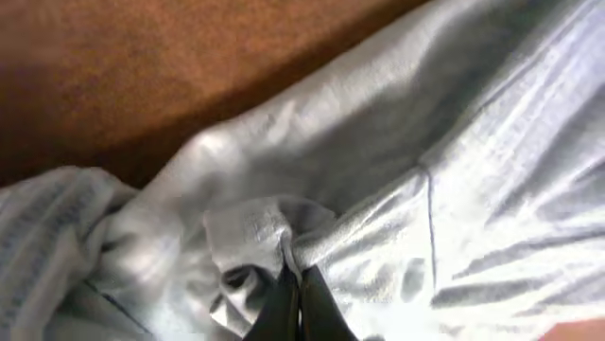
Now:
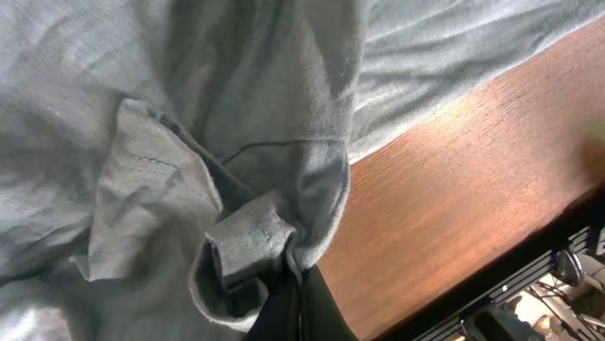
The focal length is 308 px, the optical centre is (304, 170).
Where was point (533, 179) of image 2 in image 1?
out of view
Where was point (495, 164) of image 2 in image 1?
out of view
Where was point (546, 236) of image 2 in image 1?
out of view
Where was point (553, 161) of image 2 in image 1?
out of view
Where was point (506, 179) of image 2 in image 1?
out of view
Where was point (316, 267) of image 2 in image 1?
on the gripper
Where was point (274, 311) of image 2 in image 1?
on the gripper
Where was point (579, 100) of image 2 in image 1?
out of view
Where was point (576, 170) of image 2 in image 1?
out of view
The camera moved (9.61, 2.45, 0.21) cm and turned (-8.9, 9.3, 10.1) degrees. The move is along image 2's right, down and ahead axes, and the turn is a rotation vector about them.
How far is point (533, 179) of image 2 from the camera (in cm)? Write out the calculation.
In image 1: out of view, so can't triangulate
Estimated depth ≈ 27.6 cm
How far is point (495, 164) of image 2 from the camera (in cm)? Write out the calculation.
In image 1: out of view, so can't triangulate
Estimated depth ≈ 24.6 cm
